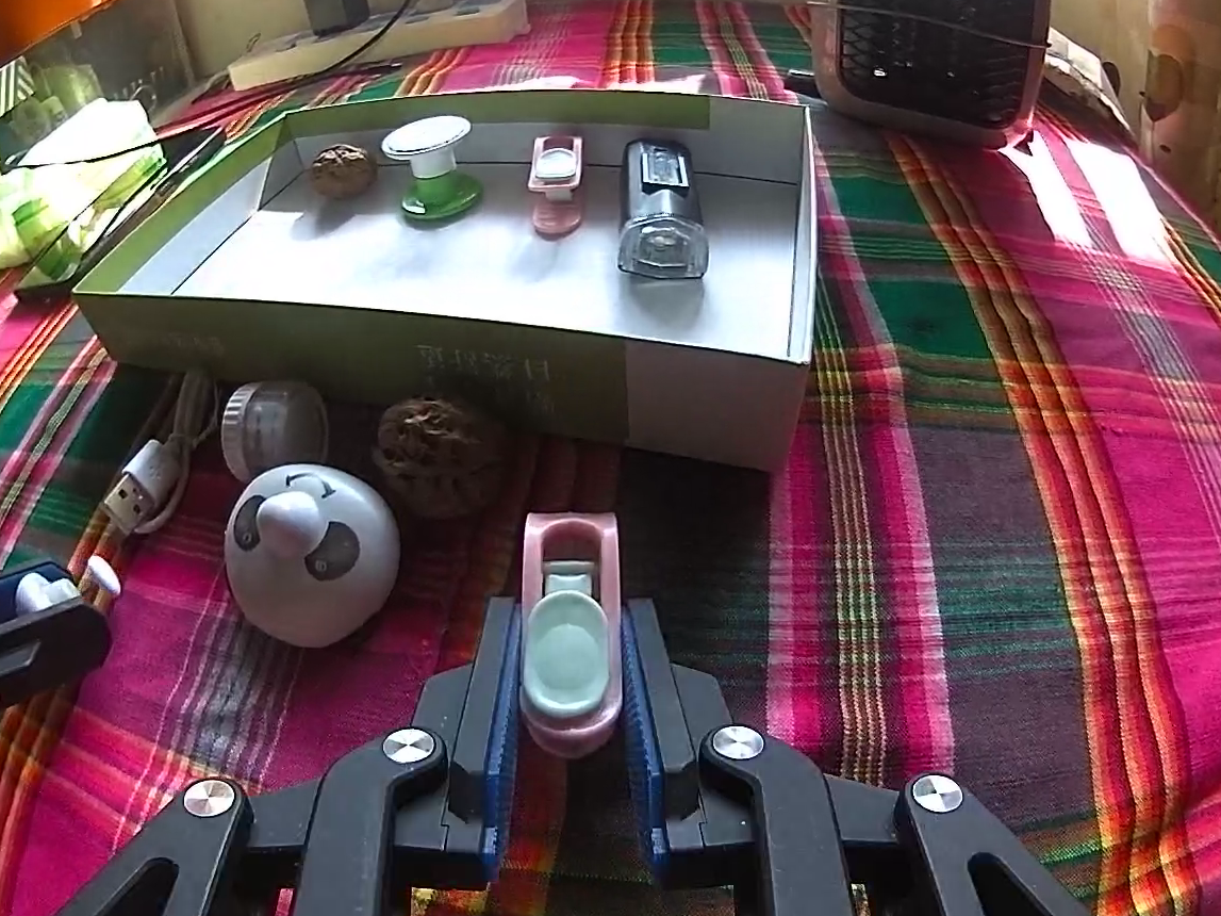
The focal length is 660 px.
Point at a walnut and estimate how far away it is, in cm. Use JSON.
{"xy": [441, 459], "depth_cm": 13.5}
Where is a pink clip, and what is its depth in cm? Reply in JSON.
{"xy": [568, 645], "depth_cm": 10.8}
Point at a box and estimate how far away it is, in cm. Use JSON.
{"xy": [707, 401], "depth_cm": 13.6}
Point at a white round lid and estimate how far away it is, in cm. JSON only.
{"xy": [270, 427], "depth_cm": 14.8}
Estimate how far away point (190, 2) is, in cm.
48.2
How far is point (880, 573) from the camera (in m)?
0.13
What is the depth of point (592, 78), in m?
0.34
